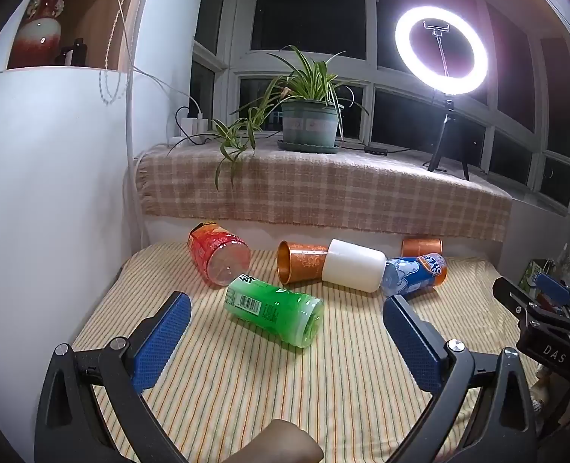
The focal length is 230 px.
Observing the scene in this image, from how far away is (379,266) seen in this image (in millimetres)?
340

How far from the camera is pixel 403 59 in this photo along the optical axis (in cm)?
39.0

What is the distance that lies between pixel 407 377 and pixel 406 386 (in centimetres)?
1.3

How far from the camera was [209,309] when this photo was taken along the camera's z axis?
12.32 inches

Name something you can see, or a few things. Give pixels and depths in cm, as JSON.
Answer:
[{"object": "striped worktop", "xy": [247, 387], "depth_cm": 21.0}, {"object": "white cup", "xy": [354, 264], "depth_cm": 34.8}]

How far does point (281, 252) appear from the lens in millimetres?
399

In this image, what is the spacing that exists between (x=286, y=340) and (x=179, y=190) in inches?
13.65

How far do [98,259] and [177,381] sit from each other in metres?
0.293

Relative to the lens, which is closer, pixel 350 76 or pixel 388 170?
pixel 388 170

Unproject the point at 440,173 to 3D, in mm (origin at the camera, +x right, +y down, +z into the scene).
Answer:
(361, -135, 442)

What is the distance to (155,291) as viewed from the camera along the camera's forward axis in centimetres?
33.2

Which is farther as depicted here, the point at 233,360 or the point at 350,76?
the point at 350,76

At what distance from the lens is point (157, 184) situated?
0.421 m

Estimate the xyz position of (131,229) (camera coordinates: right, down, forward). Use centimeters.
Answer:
(-34.3, -0.5, 43.9)

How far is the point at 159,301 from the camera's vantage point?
1.025ft

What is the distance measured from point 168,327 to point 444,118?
0.644 m

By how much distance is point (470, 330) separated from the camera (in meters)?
0.266

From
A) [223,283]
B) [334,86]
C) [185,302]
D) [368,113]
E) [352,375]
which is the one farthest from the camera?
[368,113]
